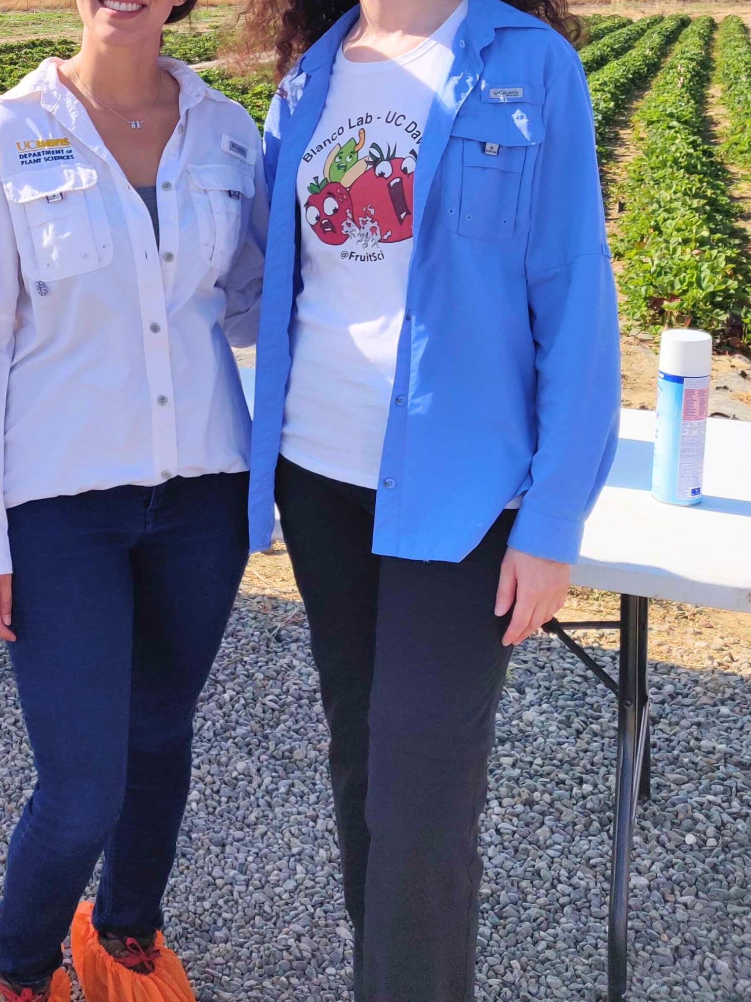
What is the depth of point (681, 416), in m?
2.36
